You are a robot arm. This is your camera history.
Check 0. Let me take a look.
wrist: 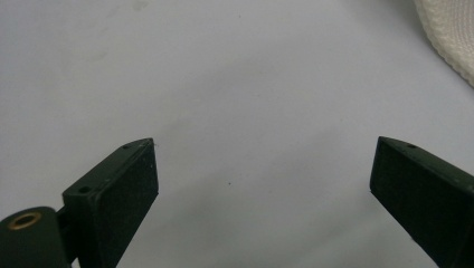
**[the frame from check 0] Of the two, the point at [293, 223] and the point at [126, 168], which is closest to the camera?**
The point at [126, 168]

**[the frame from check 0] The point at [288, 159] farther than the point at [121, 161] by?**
Around 5.8 cm

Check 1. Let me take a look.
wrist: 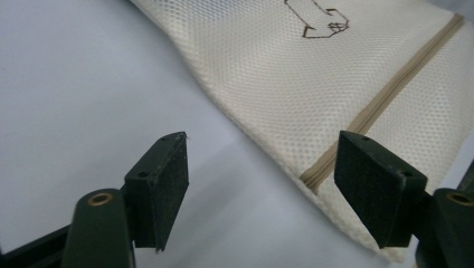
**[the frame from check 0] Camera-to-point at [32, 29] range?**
Around 20.2 cm

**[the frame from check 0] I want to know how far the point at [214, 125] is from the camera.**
Around 14.5 cm

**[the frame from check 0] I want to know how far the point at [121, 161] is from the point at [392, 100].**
Around 14.3 cm

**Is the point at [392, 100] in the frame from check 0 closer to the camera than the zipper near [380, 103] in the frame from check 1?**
Yes

